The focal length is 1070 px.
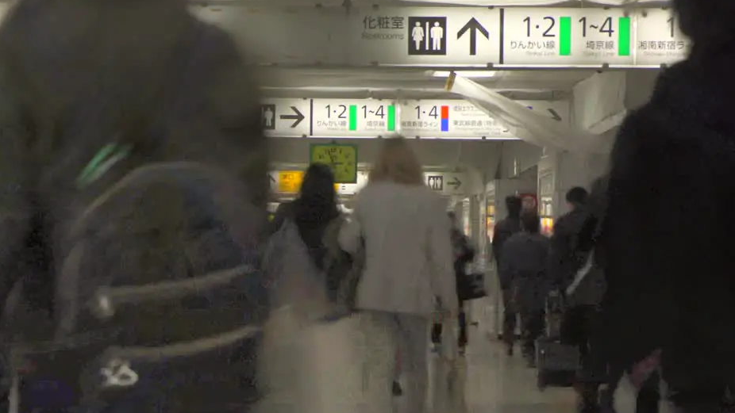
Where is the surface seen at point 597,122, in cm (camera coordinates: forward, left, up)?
(1388, -296, 108)

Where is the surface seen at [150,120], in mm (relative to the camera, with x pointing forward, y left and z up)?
(1669, 341, 135)

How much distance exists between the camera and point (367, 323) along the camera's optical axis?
6.43 metres

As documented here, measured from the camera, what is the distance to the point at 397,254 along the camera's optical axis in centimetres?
619

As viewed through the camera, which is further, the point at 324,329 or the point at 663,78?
the point at 663,78

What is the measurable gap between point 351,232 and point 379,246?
228 millimetres

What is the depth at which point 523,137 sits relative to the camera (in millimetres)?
13122

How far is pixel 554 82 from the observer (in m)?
15.1

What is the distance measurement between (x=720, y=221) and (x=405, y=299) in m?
3.62

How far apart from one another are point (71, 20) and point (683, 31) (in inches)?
72.7

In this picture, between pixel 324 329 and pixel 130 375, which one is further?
pixel 324 329

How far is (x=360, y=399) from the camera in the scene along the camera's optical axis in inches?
212

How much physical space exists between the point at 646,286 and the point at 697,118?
17.6 inches

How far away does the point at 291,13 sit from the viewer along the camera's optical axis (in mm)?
9602

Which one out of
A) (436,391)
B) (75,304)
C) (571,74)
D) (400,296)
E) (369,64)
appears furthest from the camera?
(571,74)

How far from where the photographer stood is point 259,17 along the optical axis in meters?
9.57

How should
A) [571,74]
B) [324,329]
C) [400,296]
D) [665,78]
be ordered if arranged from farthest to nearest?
[571,74] → [400,296] → [665,78] → [324,329]

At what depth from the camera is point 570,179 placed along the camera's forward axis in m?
13.8

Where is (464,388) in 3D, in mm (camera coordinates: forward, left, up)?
(7643, -696, -1307)

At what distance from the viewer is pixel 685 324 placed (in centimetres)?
271

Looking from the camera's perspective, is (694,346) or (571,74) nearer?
(694,346)

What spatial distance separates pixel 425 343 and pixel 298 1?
4094 mm

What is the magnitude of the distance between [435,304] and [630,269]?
355 centimetres
